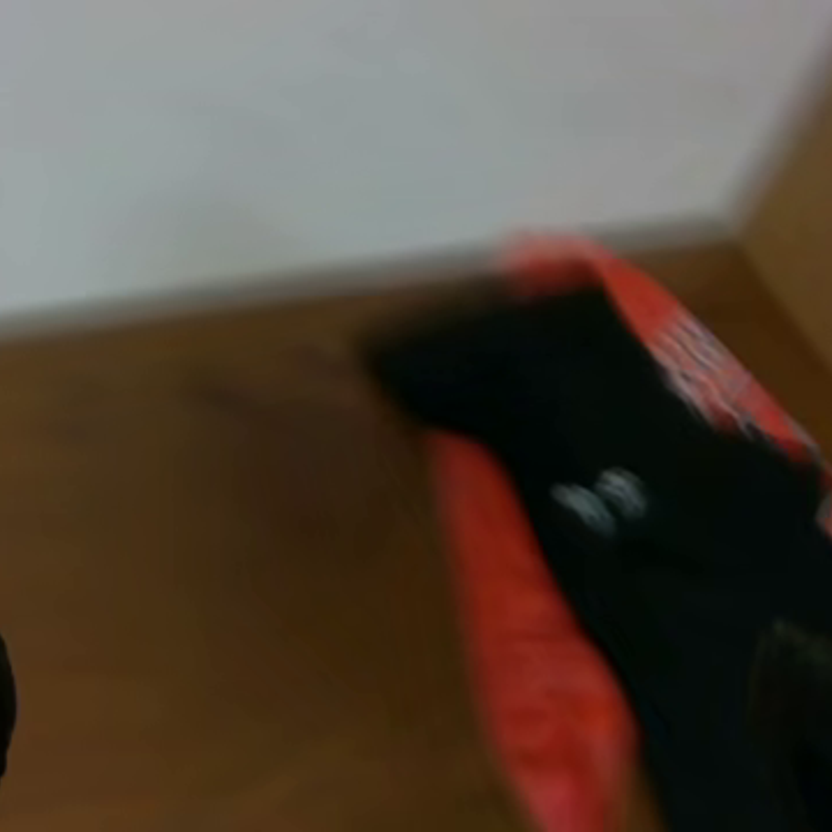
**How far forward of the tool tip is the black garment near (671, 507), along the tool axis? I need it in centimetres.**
31.3 centimetres

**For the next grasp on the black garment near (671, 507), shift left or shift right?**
Right

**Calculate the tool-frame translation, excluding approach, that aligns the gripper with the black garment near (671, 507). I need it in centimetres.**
Right 17.5 centimetres / down 16.6 centimetres

